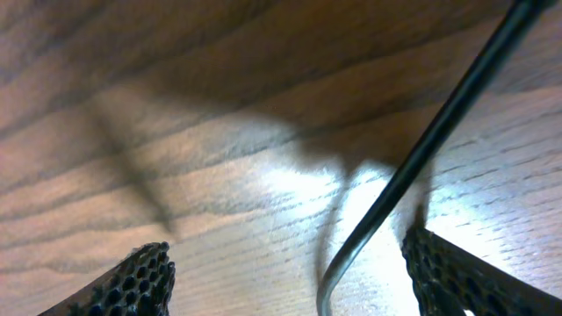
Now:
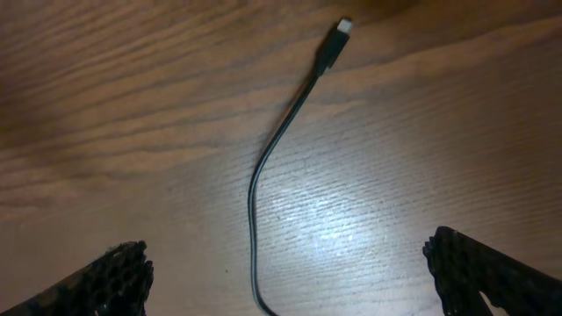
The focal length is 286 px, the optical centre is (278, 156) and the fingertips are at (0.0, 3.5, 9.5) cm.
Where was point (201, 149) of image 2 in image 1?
[205, 218]
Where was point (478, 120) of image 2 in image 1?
out of view
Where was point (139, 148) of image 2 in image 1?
[82, 227]
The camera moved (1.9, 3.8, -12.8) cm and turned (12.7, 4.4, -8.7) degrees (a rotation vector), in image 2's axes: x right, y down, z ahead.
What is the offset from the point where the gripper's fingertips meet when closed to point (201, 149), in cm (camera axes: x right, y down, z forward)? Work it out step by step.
Match in image 1: (205, 218)
Lens distortion: small
Corrected for the turn = (205, 218) rotated by (-12.7, -4.4, 8.7) degrees = (160, 276)
Disparity in y = 276 - 149 = 127 px
Pixels from centre = 276 - 156 = 120 px
Depth = (focal length * move down - pixels from centre * move ahead) / disparity = (286 * 3.8 - 120 * (-12.8)) / 127 = (1086.8 - (-1536)) / 127 = 2622.8 / 127 = 20.7 cm
Right of the camera = (x - centre x) * depth / focal length = (201 - 278) * 20.7 / 286 = -5.6 cm
Down from the camera = (y - centre y) * depth / focal length = (149 - 156) * 20.7 / 286 = -0.5 cm
From the fingertips = (right, down, depth) - fingertips = (-5.6, -0.5, 20.7) - (0.0, 3.5, 9.5) = (-5.6, -4.0, 11.2) cm
Would closing now pinch that exact spot? no
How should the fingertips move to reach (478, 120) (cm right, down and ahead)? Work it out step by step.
Match in image 1: out of view, so can't triangulate
Depth by eye: about 18.7 cm
Right of the camera = (x - centre x) * depth / focal length = (478 - 278) * 18.7 / 286 = 13.1 cm
Down from the camera = (y - centre y) * depth / focal length = (120 - 156) * 18.7 / 286 = -2.4 cm
From the fingertips = (right, down, depth) - fingertips = (13.1, -2.4, 18.7) - (0.0, 3.5, 9.5) = (13.1, -5.9, 9.2) cm
Would closing now pinch that exact spot? no
